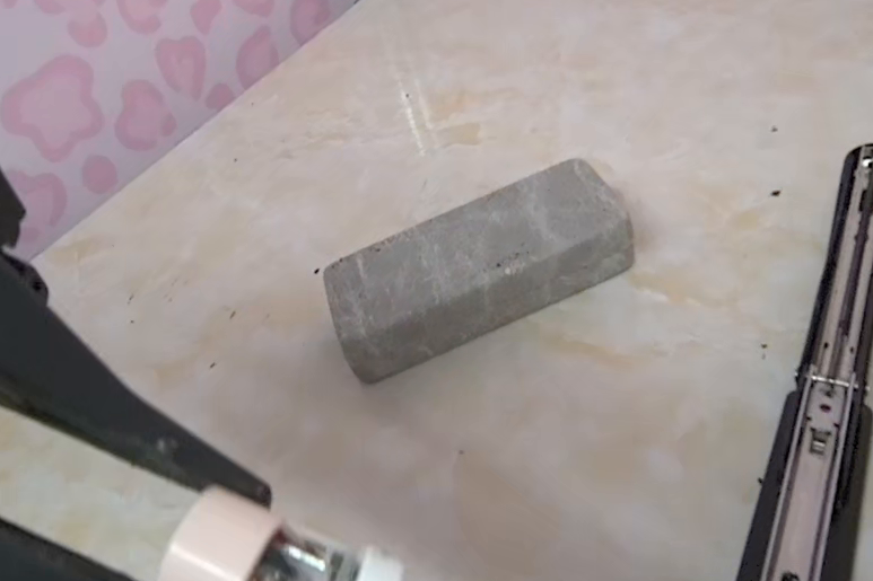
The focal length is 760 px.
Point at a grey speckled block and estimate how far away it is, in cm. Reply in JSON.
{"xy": [479, 266], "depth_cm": 38.8}
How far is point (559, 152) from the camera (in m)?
0.497
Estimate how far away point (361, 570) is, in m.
0.137
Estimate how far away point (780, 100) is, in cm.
46.5
